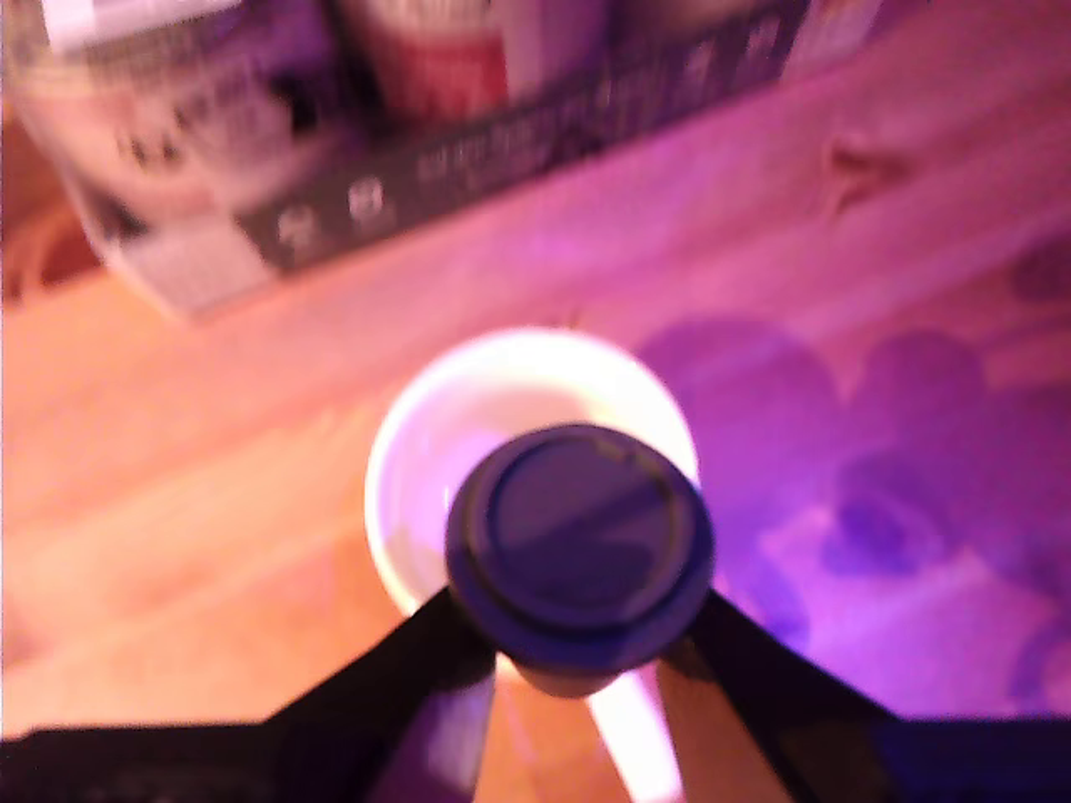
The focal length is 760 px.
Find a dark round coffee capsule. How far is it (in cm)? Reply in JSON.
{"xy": [581, 539], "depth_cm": 8.9}
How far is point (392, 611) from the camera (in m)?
0.265
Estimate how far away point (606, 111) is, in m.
0.288
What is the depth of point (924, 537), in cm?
26.4
